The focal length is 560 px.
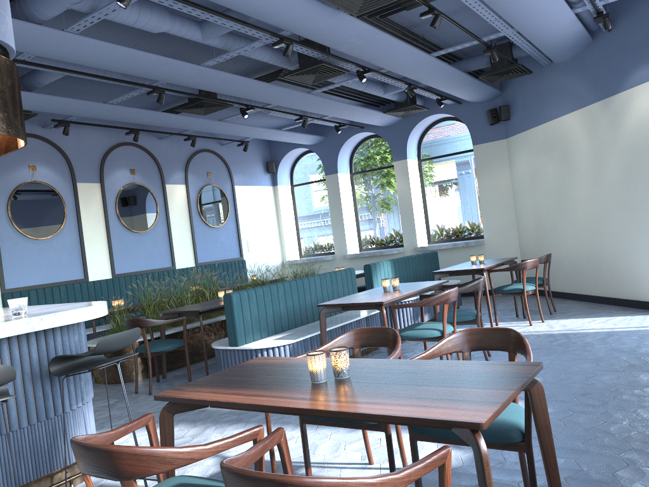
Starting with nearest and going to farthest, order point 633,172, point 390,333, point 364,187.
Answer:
point 390,333
point 633,172
point 364,187

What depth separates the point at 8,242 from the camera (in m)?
7.74

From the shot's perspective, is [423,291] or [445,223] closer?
[423,291]

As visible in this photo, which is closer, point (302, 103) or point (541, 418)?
point (541, 418)

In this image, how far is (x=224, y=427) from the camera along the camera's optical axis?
429cm

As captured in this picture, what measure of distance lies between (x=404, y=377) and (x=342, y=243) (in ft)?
31.2

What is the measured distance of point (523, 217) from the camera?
9435 millimetres

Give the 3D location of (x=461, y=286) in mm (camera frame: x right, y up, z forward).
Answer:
(1388, -435, 5713)

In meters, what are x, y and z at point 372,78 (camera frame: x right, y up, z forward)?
(0.81, 2.74, 9.36)

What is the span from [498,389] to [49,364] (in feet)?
8.26

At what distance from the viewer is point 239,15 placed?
5.54 metres

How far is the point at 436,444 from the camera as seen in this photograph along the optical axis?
3.44 metres

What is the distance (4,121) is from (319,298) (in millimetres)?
3688

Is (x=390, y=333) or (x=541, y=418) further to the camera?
(x=390, y=333)

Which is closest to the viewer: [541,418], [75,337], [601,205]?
[541,418]

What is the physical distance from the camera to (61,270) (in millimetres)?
8312

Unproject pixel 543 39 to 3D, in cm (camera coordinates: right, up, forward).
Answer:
(262, 244, 672)

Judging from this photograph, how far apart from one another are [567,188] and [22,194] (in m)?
7.80

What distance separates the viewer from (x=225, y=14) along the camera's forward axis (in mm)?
5120

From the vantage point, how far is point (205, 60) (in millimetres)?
7478

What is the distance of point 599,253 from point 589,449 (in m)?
5.19

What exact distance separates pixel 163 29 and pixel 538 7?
3.74 m

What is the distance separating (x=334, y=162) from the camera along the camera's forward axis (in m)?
11.7
